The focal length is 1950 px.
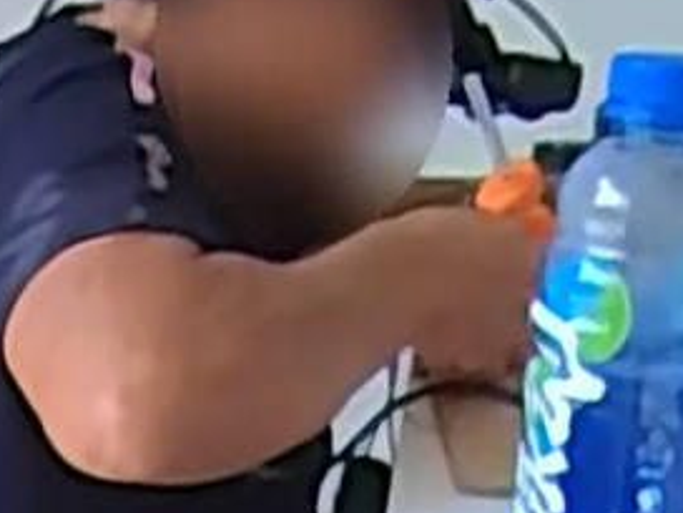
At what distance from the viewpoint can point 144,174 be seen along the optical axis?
0.92 m

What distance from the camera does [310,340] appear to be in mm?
875

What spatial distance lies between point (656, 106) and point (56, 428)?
314mm

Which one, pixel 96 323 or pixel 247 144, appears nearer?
pixel 96 323

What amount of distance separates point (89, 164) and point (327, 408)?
0.17 meters

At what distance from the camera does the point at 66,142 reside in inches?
36.96

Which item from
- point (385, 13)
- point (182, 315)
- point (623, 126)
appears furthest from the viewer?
point (385, 13)

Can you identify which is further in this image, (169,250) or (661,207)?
(169,250)

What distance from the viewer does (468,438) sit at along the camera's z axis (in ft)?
3.43

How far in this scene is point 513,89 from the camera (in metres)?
1.22

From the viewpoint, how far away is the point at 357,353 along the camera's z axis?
0.91 meters

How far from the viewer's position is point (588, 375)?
2.102 feet

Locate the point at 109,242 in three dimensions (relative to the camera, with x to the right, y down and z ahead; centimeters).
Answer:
(-10.2, -0.6, 85.3)

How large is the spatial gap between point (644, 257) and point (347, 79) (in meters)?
0.60

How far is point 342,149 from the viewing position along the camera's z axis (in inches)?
48.41

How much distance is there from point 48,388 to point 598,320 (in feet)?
0.95

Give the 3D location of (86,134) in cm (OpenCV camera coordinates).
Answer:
(-12.5, -6.0, 95.1)

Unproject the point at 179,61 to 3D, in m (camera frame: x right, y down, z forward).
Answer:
(-0.100, -0.120, 1.204)

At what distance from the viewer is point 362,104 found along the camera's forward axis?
3.993 ft

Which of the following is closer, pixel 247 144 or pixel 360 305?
pixel 360 305

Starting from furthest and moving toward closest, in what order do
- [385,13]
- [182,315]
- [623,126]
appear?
[385,13] > [182,315] > [623,126]

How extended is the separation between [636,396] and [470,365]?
419mm

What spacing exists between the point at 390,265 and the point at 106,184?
0.15 meters
